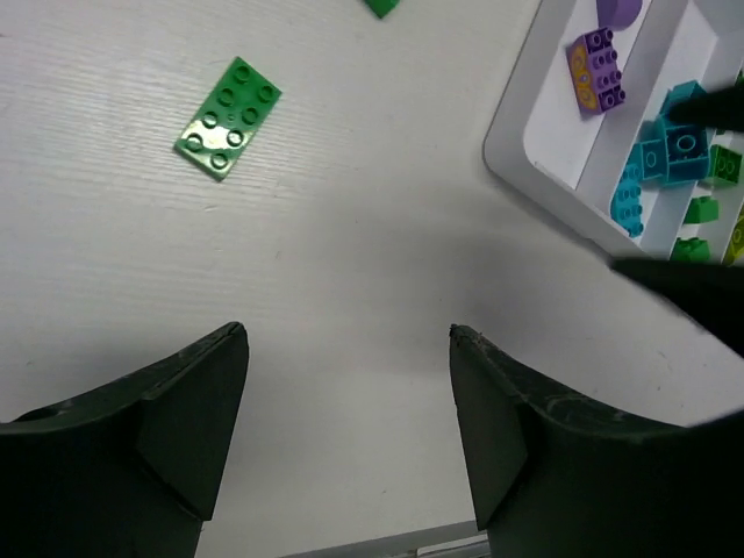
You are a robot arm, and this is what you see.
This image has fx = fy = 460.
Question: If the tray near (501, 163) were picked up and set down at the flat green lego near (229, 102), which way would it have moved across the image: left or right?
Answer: left

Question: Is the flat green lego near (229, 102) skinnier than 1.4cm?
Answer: no

